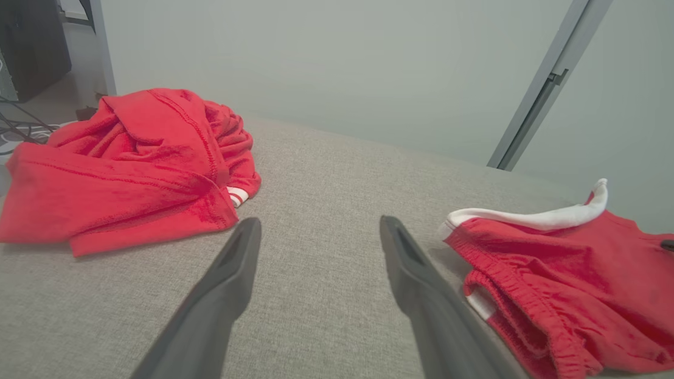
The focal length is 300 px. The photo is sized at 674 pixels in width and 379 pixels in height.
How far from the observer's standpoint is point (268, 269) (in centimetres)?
21.4

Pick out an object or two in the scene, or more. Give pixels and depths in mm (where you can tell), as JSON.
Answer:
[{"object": "white band", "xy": [548, 219]}, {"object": "garment", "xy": [131, 166], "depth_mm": 212}]

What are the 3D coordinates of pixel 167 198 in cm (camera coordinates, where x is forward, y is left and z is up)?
(21.5, 12.4, -0.7)

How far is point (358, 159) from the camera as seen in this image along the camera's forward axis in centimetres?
38.5

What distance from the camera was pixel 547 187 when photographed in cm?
43.0

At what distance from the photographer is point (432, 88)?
67.1cm

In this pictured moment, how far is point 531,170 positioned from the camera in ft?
2.519

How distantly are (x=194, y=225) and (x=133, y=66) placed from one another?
67.8 cm

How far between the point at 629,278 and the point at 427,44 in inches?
21.34

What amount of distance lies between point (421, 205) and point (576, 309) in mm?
149

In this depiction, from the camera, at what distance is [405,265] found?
0.080 m

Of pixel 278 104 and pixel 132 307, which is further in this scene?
pixel 278 104

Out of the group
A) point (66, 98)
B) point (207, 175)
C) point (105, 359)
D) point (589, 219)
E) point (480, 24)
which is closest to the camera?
point (105, 359)

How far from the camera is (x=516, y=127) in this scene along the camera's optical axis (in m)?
0.712

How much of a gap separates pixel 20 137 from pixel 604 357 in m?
1.404

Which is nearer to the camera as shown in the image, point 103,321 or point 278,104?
point 103,321

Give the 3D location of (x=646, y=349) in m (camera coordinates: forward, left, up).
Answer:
(0.196, -0.204, -0.105)

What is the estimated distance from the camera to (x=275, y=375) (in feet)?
0.536
